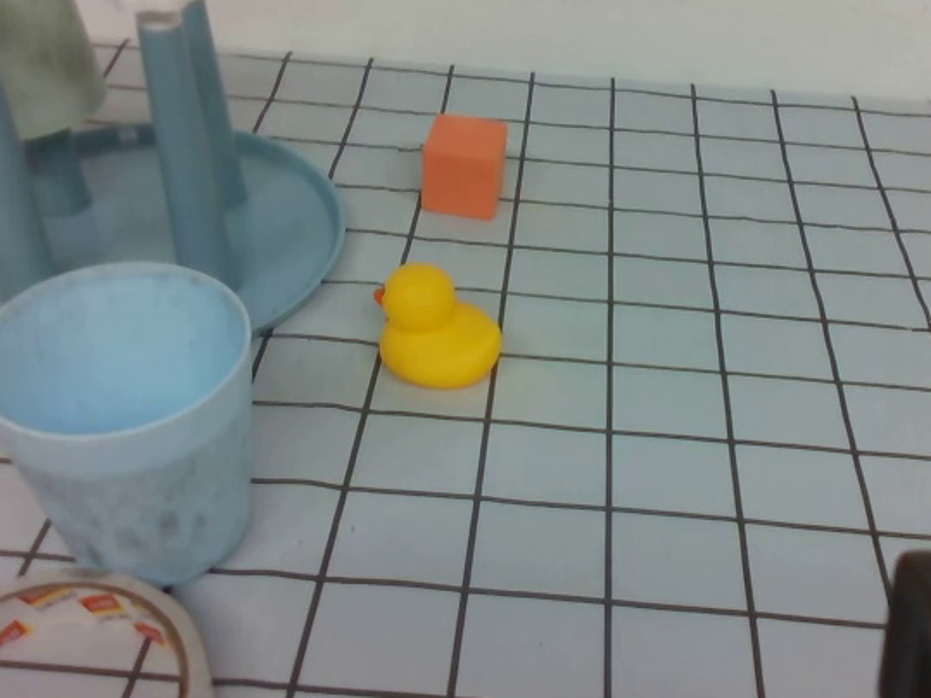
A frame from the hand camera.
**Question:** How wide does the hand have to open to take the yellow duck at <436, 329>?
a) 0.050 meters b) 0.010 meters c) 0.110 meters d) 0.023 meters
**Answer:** a

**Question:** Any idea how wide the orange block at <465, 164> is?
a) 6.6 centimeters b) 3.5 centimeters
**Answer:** b

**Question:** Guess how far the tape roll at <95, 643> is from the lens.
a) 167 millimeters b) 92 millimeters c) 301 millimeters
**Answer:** c

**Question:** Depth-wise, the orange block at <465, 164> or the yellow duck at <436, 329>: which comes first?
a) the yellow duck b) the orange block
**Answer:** a

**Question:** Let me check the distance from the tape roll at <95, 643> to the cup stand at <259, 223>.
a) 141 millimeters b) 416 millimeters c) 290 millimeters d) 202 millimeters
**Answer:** d

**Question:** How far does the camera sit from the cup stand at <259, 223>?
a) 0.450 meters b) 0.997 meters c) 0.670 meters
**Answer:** a

